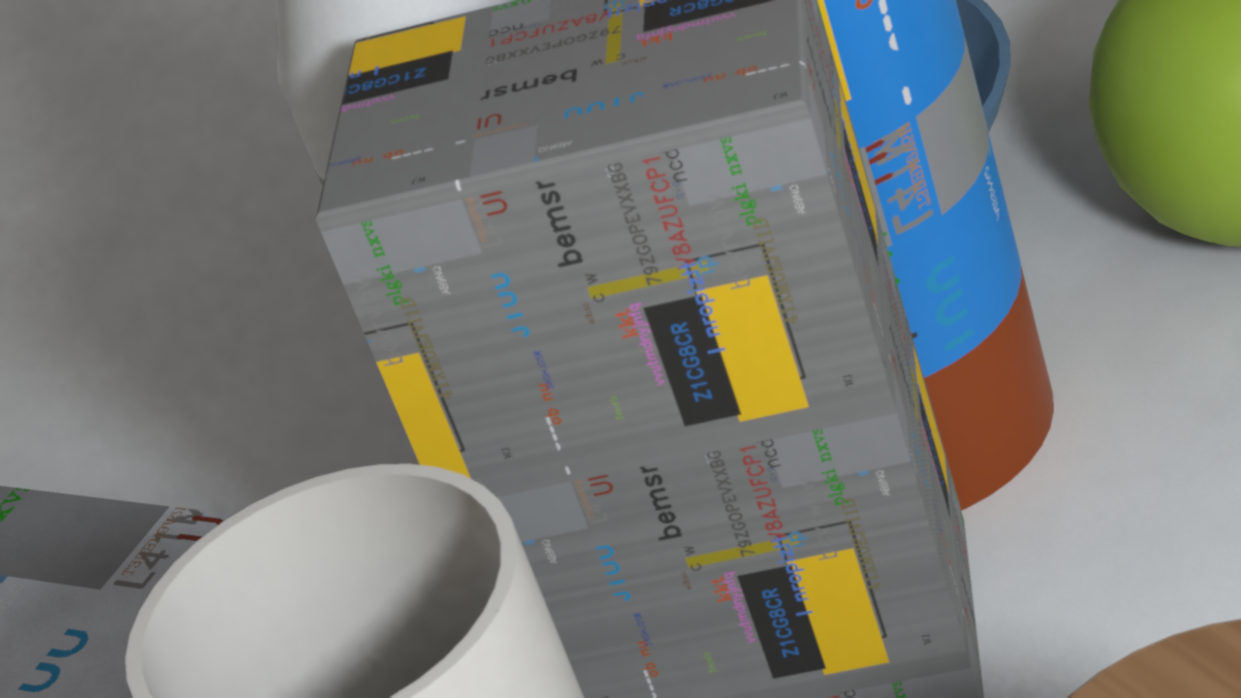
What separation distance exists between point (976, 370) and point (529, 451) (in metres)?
0.129

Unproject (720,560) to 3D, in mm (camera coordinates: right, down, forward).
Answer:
(20, 43, 549)

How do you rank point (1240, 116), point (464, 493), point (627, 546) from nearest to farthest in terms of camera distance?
1. point (464, 493)
2. point (627, 546)
3. point (1240, 116)

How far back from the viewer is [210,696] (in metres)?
0.516

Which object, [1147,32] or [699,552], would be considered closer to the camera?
[699,552]

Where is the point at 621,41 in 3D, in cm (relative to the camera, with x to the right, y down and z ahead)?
(0.0, -5.9, 52.3)

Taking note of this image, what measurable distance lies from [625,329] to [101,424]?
0.962 feet

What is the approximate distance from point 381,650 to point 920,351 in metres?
0.145

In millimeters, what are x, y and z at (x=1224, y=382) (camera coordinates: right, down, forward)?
(143, 8, 641)

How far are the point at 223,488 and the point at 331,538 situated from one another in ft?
0.685

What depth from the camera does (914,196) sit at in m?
0.585

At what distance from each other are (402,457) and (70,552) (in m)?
0.089

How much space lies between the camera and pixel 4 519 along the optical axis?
2.377ft

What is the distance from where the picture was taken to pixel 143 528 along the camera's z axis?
702 mm

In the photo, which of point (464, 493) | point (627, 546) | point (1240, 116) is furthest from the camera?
point (1240, 116)

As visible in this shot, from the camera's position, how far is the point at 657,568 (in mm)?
551

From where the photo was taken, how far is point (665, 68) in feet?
1.671

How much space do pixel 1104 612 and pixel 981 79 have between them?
0.193 metres

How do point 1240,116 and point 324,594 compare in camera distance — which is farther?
point 1240,116

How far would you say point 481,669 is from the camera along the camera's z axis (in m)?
0.467

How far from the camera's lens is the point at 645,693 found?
0.571m

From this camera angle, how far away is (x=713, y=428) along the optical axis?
0.530m
